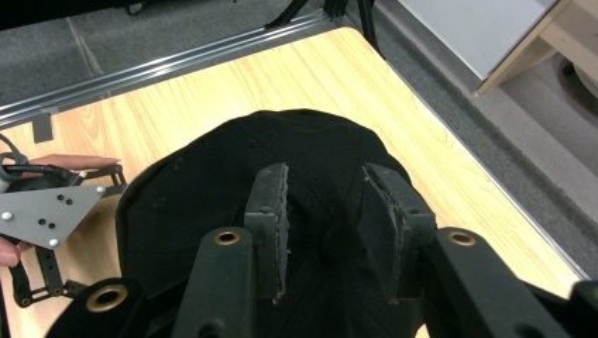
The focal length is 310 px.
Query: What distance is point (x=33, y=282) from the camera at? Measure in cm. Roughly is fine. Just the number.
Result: 31
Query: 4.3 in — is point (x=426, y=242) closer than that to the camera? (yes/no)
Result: yes
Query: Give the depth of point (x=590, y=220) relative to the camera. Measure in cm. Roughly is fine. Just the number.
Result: 116
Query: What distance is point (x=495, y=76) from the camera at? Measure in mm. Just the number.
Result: 1302
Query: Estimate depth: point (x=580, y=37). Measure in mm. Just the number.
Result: 1028
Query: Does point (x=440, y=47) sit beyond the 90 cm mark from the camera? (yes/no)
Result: yes
